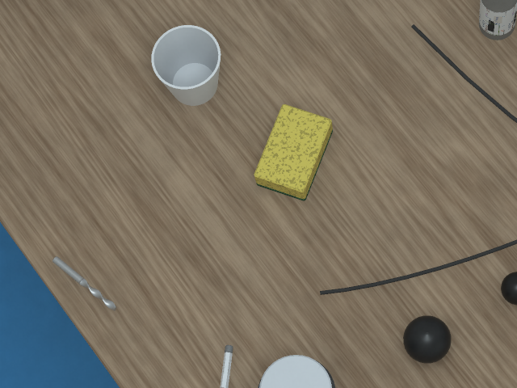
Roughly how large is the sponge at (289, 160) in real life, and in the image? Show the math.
Actual span ≈ 10.5 cm
Edges: (278, 191), (309, 112)
Apparent span = √((309 - 278)² + (191 - 112)²) = 85 px
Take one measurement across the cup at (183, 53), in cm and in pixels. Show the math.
Actual span ≈ 9.9 cm
Edges: (165, 32), (215, 91)
Apparent span = √((215 - 165)² + (91 - 32)²) = 77 px
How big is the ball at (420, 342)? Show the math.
Actual span ≈ 5.5 cm
Edges: (405, 350), (447, 329)
Apparent span = √((447 - 405)² + (350 - 329)²) = 47 px
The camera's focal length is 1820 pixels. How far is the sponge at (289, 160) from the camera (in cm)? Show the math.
Depth = focal length × actual span / apparent span = 1820 × 10.5 / 85 = 224.8 cm
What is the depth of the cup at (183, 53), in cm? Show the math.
Depth = focal length × actual span / apparent span = 1820 × 9.9 / 77 = 234.0 cm
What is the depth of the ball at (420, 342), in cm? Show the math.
Depth = focal length × actual span / apparent span = 1820 × 5.5 / 47 = 213.0 cm
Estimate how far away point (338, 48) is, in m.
2.320
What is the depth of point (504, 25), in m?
2.265
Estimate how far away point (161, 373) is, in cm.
219.9
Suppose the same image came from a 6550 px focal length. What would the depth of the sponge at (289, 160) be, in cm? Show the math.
Depth = focal length × actual span / apparent span = 6550 × 10.5 / 85 = 809.1 cm
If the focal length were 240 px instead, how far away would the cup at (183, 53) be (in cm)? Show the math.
Depth = focal length × actual span / apparent span = 240 × 9.9 / 77 = 30.9 cm
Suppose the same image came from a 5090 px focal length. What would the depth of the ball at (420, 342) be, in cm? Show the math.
Depth = focal length × actual span / apparent span = 5090 × 5.5 / 47 = 595.6 cm
